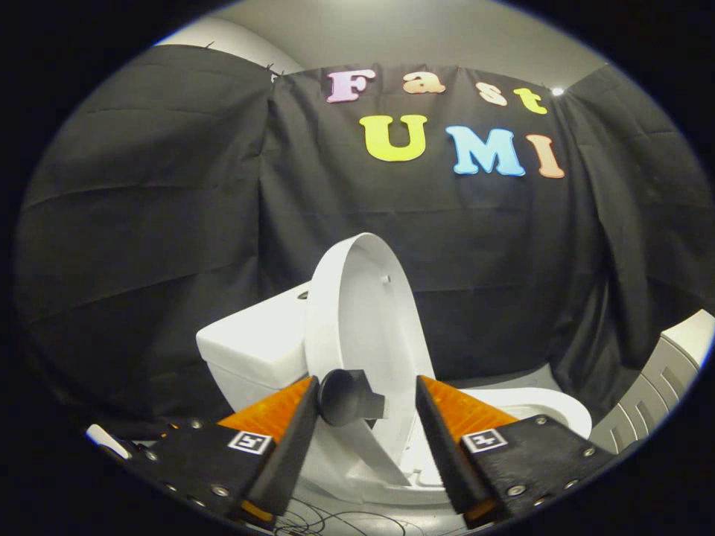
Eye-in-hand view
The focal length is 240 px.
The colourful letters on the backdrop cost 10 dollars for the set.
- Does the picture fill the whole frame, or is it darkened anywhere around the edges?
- The corners are black, leaving a rounded, fisheye-style view.
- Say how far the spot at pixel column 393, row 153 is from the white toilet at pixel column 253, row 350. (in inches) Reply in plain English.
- The segment joining the spot at pixel column 393, row 153 and the white toilet at pixel column 253, row 350 has a length of 42.7 inches.
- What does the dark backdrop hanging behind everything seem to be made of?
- Fabric or cloth
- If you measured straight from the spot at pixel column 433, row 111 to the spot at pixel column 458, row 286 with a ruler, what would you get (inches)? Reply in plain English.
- Measured in 3D, the distance from the spot at pixel column 433, row 111 to the spot at pixel column 458, row 286 is 40.9 inches.
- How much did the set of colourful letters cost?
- The set of letters cost 10 dollars.
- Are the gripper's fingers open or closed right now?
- Open, with a gap between them
